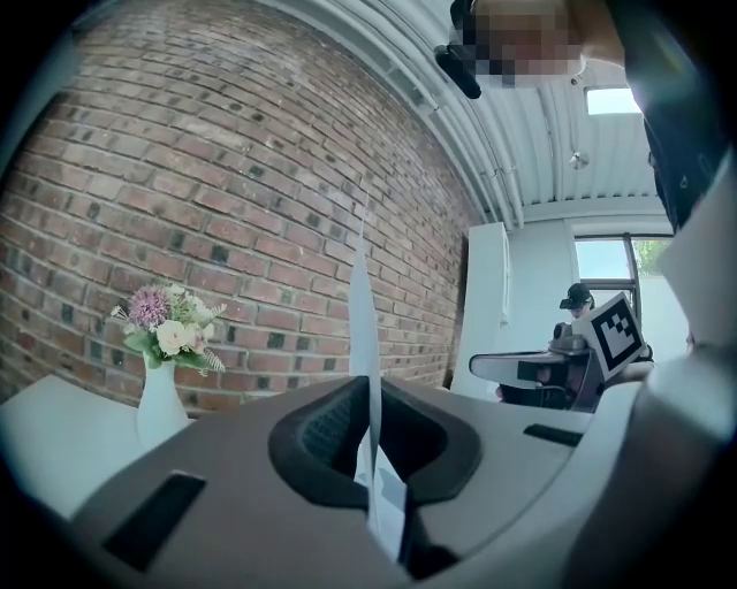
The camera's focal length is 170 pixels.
The spot at pixel (478, 313) is at a depth of 107.8 centimetres.
In this image, the depth of the spot at pixel (332, 145) is roughly 51.4 centimetres.
The distance from the spot at pixel (278, 369) to the spot at pixel (524, 329) is 243.4 centimetres.
Measured from the camera, the farther of the spot at pixel (278, 369) and the spot at pixel (450, 322) is the spot at pixel (450, 322).
